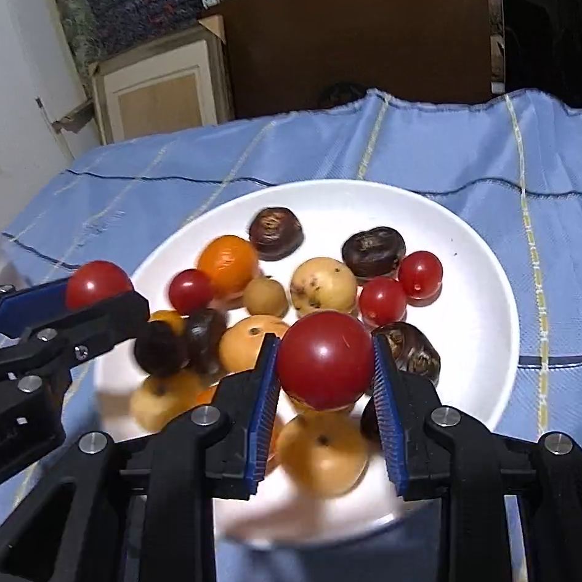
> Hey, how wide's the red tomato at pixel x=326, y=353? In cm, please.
Maybe 2.9 centimetres.
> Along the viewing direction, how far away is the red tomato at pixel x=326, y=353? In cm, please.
About 10.5 centimetres.
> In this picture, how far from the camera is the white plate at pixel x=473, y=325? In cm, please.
I'd say 20.4 centimetres.
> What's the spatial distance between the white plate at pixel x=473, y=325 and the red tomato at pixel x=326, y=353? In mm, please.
Somewhere around 131 millimetres.
